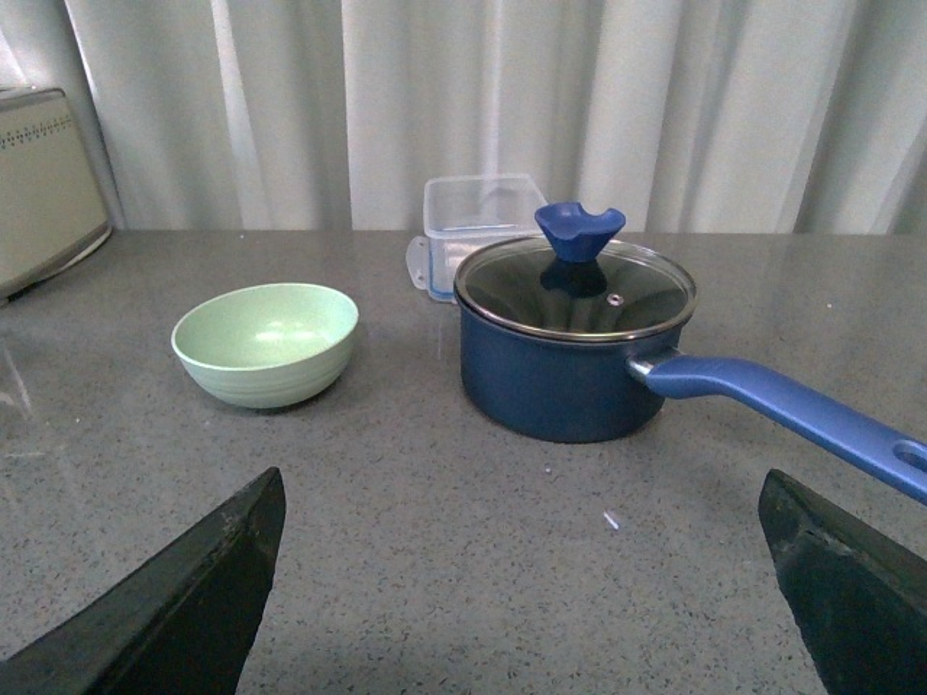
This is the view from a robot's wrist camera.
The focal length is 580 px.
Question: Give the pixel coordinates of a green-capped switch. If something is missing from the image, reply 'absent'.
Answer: absent

